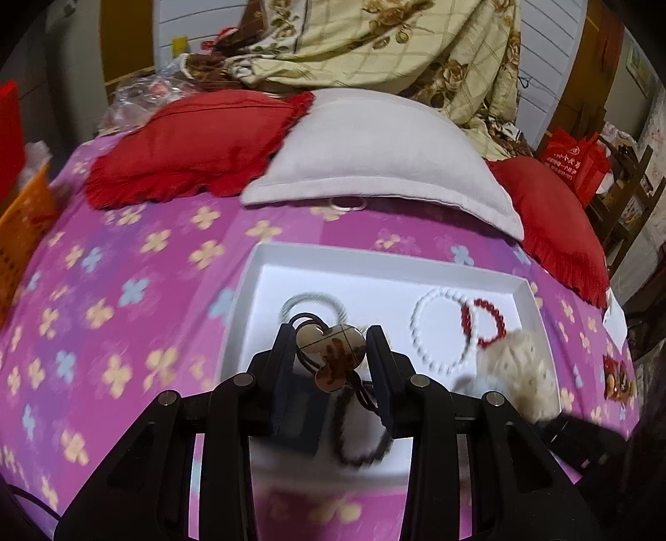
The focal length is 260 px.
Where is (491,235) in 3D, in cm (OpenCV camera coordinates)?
(25.8, -5.9, 34.7)

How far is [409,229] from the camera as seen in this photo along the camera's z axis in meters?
0.329

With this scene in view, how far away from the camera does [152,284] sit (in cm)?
22.9

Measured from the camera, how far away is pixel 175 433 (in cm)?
5.2

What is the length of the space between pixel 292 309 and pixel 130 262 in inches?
8.25

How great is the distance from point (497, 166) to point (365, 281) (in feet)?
1.588

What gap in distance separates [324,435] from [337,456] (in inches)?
0.81

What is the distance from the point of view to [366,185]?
0.299 metres

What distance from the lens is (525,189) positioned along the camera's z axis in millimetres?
370

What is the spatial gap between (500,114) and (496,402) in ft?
3.360

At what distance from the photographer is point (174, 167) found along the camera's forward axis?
0.298 metres

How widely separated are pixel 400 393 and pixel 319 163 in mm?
282

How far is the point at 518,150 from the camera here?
684mm

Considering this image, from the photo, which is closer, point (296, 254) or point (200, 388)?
point (200, 388)

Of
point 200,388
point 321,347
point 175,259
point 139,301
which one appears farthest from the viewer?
point 175,259

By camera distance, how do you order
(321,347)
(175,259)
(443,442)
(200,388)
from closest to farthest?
(443,442) → (321,347) → (200,388) → (175,259)

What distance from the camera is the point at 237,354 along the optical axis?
19.5 cm

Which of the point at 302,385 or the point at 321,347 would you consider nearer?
the point at 321,347

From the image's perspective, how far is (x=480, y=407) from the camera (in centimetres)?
6.2

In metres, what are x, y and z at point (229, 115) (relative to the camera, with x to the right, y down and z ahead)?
(-0.152, -0.237, 0.313)

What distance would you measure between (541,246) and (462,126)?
0.616 m

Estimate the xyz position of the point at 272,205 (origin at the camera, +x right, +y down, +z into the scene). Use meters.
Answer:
(-0.074, -0.086, 0.315)
